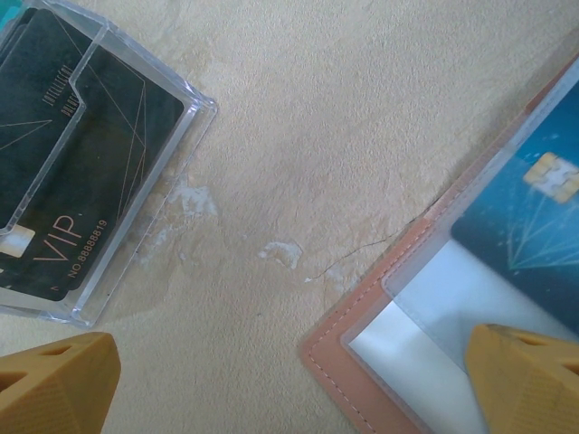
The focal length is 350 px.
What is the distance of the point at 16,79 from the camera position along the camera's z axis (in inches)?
4.42

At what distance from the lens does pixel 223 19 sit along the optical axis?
15.9cm

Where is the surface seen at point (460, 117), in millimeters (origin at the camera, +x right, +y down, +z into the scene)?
(57, -32, 114)

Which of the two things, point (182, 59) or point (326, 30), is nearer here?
point (326, 30)

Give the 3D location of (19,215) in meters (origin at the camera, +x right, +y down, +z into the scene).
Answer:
(-0.091, 0.000, 0.119)

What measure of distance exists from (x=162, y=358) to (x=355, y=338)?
0.071 m

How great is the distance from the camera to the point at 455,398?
9.0cm

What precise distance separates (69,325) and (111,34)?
0.114 metres

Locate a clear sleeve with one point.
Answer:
[425, 308]

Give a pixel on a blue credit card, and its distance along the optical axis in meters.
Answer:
(534,227), 0.091 meters

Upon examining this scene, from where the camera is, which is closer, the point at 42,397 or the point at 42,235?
the point at 42,397

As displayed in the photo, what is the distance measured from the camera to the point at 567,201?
0.290 ft

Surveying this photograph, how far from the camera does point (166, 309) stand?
0.132 metres

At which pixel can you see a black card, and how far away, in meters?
(82,163), 0.125 meters

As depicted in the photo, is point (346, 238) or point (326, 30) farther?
point (326, 30)

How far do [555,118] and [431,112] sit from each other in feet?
0.113

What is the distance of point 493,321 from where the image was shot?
93mm

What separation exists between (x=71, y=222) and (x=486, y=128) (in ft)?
0.482

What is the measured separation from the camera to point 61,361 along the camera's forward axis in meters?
0.075

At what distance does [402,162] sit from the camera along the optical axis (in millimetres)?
117
